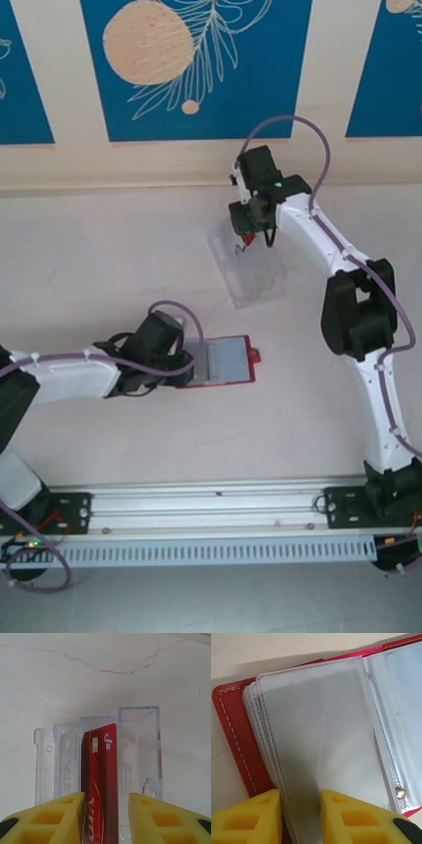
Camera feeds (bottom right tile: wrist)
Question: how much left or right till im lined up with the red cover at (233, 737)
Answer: 3.1 centimeters to the left

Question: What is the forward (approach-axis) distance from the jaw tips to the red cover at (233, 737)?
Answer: ~1.0 centimeters

